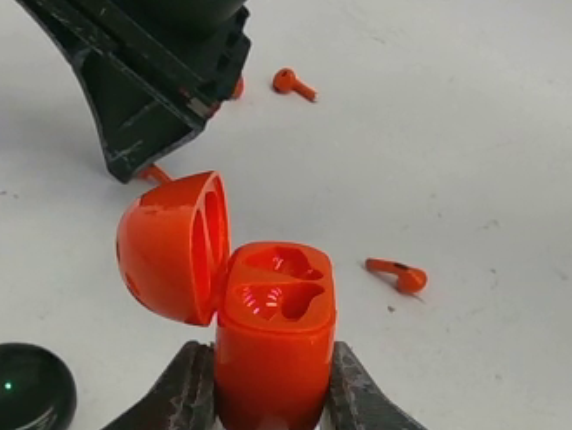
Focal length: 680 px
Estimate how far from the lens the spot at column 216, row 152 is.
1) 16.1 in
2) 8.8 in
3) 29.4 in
1
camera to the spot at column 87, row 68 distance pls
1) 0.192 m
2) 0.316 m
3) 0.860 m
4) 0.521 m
2
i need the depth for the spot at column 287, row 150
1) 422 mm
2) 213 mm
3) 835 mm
1
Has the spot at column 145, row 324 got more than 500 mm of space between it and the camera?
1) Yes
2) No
2
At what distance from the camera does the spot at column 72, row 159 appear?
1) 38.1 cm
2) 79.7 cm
1
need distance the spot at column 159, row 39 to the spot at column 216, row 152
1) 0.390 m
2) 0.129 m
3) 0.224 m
2
